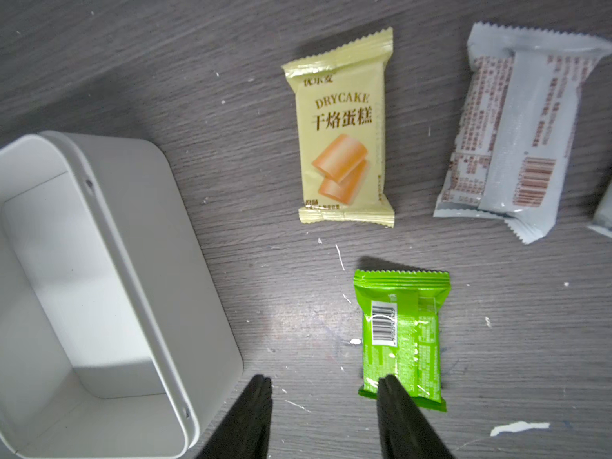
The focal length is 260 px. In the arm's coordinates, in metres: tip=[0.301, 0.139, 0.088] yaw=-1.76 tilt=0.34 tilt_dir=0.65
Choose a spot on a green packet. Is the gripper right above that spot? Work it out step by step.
Green packet: pixel (401, 299)
Where the gripper would land: (363, 298)
Gap right in the picture ~ 0.023 m
Gap up in the picture ~ 0.001 m
Picture right, in the arm's axes = (cos(yaw), sin(yaw)) = (cos(-1.76), sin(-1.76)) = (-0.188, -0.982)
Picture up, in the arm's axes = (-sin(yaw), cos(yaw)) = (0.982, -0.188)
Move = gap right * picture right + gap up * picture up = 0.023 * (-0.188, -0.982) + 0.001 * (0.982, -0.188) = (-0.003, -0.023) m
Target = tip + move = (0.301, 0.139) + (-0.003, -0.023) = (0.298, 0.116) m
Length of the move = sqrt((-0.003)**2 + (-0.023)**2) = 0.023 m
Lined up (within 0.02 m)? 0.023 >= 0.02, so no
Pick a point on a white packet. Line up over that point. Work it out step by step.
White packet: pixel (532, 67)
Where the gripper would land: (363, 298)
Gap right in the picture ~ 0.070 m
Gap up in the picture ~ 0.110 m
Picture right, in the arm's axes = (cos(yaw), sin(yaw)) = (cos(-1.76), sin(-1.76)) = (-0.188, -0.982)
Picture up, in the arm's axes = (-sin(yaw), cos(yaw)) = (0.982, -0.188)
Move = gap right * picture right + gap up * picture up = 0.070 * (-0.188, -0.982) + 0.110 * (0.982, -0.188) = (0.095, -0.089) m
Target = tip + move = (0.301, 0.139) + (0.095, -0.089) = (0.396, 0.050) m
Length of the move = sqrt(0.095**2 + (-0.089)**2) = 0.130 m
Lined up to begin with (within 0.02 m)? 0.130 >= 0.02, so no
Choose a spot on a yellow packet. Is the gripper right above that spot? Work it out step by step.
Yellow packet: pixel (336, 80)
Where the gripper would land: (363, 298)
Gap right in the picture ~ -0.016 m
Gap up in the picture ~ 0.110 m
Picture right, in the arm's axes = (cos(yaw), sin(yaw)) = (cos(-1.76), sin(-1.76)) = (-0.188, -0.982)
Picture up, in the arm's axes = (-sin(yaw), cos(yaw)) = (0.982, -0.188)
Move = gap right * picture right + gap up * picture up = -0.016 * (-0.188, -0.982) + 0.110 * (0.982, -0.188) = (0.111, -0.005) m
Target = tip + move = (0.301, 0.139) + (0.111, -0.005) = (0.412, 0.134) m
Length of the move = sqrt(0.111**2 + (-0.005)**2) = 0.111 m
Lined up (within 0.02 m)? 0.111 >= 0.02, so no
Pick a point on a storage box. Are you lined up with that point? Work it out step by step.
Storage box: pixel (106, 366)
Where the gripper would land: (363, 298)
Gap right in the picture ~ -0.223 m
Gap up in the picture ~ -0.089 m
Picture right, in the arm's axes = (cos(yaw), sin(yaw)) = (cos(-1.76), sin(-1.76)) = (-0.188, -0.982)
Picture up, in the arm's axes = (-sin(yaw), cos(yaw)) = (0.982, -0.188)
Move = gap right * picture right + gap up * picture up = -0.223 * (-0.188, -0.982) + (-0.089) * (0.982, -0.188) = (-0.045, 0.236) m
Target = tip + move = (0.301, 0.139) + (-0.045, 0.236) = (0.256, 0.375) m
Length of the move = sqrt((-0.045)**2 + 0.236**2) = 0.240 m
Lined up (within 0.02 m)? 0.240 >= 0.02, so no
